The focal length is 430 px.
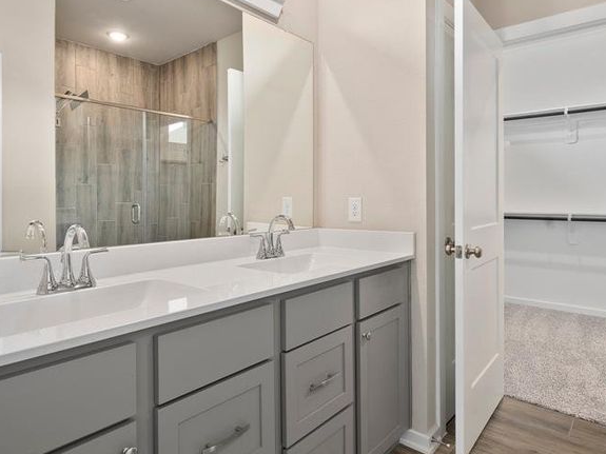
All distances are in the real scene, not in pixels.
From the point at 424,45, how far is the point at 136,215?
1457 mm

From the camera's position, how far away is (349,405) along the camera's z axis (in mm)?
1652

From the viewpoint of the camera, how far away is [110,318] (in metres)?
0.96

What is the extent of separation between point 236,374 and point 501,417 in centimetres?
176

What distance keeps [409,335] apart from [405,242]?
434mm

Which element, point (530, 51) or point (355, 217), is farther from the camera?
point (530, 51)

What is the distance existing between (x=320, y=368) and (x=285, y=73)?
1.46 meters

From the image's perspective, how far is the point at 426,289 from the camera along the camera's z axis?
2.02 metres

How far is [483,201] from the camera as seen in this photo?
2104mm

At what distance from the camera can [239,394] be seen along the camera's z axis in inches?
47.5

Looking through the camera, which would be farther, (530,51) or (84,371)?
(530,51)

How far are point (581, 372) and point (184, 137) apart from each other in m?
2.84

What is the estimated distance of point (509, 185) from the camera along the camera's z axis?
438cm

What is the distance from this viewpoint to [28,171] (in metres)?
1.25

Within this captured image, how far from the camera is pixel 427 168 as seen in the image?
197 centimetres

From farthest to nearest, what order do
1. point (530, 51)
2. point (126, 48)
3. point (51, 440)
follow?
1. point (530, 51)
2. point (126, 48)
3. point (51, 440)

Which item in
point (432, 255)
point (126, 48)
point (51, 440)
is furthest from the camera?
point (432, 255)

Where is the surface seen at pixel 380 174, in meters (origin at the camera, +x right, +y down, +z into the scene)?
(0.38, -0.27, 2.12)

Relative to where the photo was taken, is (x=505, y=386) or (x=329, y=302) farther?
(x=505, y=386)

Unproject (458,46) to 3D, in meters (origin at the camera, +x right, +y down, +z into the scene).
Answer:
(0.64, -0.74, 1.74)

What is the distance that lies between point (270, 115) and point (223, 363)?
1331mm

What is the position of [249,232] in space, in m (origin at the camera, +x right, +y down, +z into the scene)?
(-0.25, 0.02, 1.99)

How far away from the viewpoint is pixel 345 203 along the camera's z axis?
227cm
